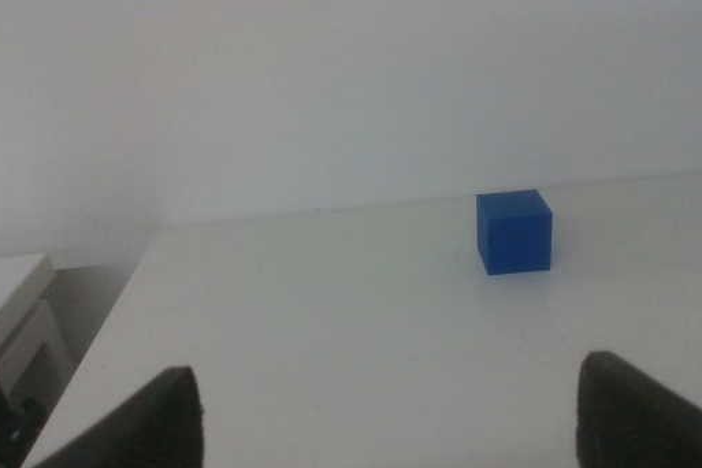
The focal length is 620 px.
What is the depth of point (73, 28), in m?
0.549
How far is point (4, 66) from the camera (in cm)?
56.1
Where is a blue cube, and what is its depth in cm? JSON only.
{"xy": [513, 211], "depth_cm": 48.3}
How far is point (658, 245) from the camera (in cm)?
51.3
